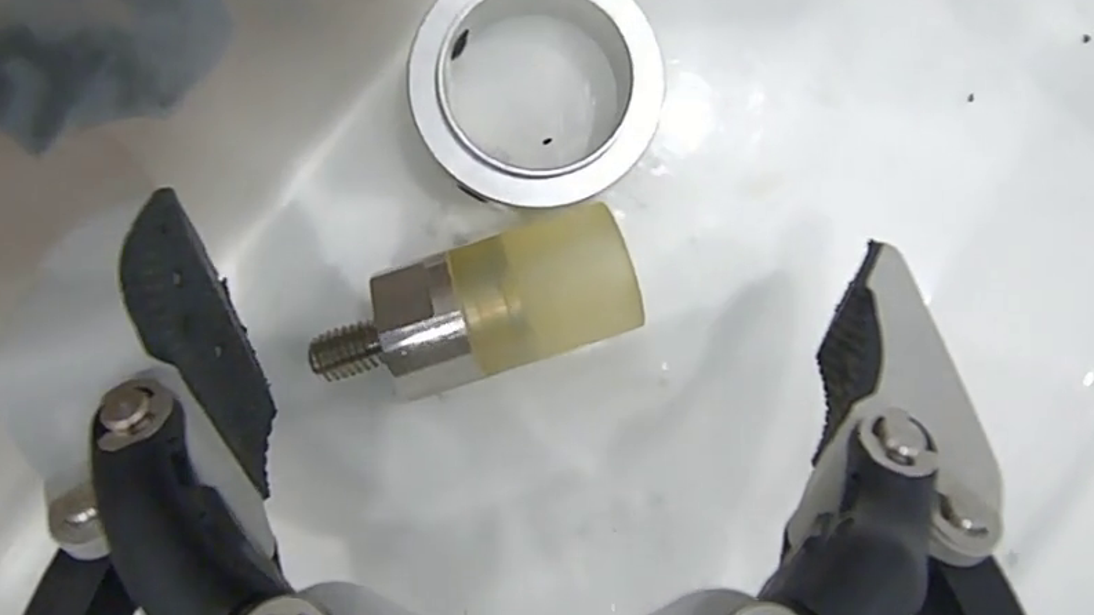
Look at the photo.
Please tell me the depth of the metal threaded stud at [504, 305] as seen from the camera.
About 115 millimetres.

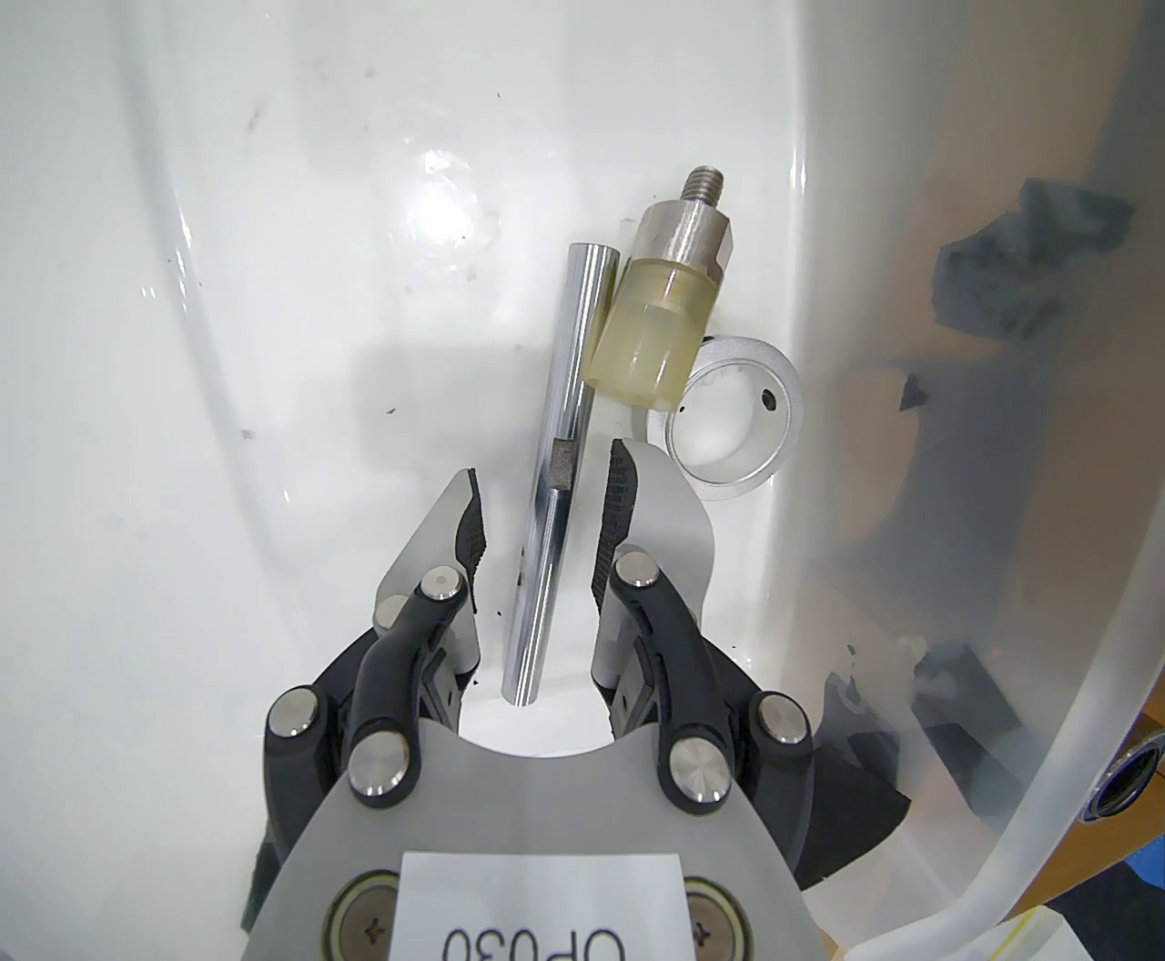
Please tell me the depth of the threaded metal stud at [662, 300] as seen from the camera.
About 108 millimetres.

